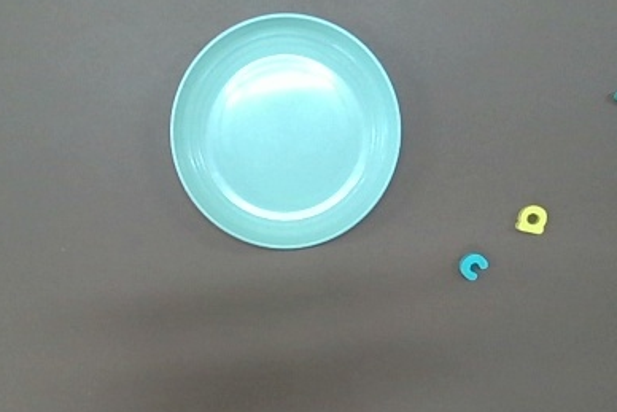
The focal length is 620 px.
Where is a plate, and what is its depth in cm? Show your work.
Position in the image: (287, 123)
Endpoints: (203, 49), (366, 212)
Size in pixels = √((366 - 203)² + (212 - 49)²) = 231 px
Actual size ≈ 19.7 cm
Depth = focal length · actual size / size in pixels = 620 · 19.7 / 231 = 52.9 cm
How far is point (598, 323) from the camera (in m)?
0.588
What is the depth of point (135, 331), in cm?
59.0
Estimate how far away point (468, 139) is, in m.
0.551
